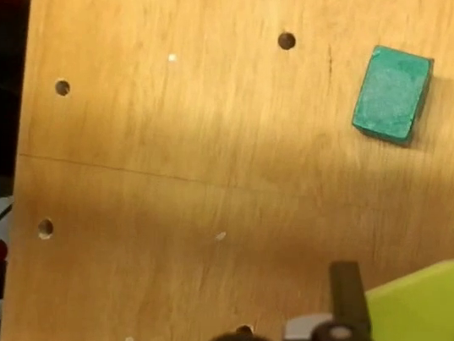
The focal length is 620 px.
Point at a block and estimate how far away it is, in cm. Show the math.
Pixel: (400, 72)
Opposite edges: (379, 137), (405, 53)
Span in the image = √((405 − 379)² + (137 − 53)²) = 88 px
True span ≈ 3.9 cm
Depth = focal length × true span ÷ span in the image = 620 × 3.9 ÷ 88 = 27.5 cm
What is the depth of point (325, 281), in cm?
33.5
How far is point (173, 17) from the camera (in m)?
0.34
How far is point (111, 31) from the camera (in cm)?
34.5
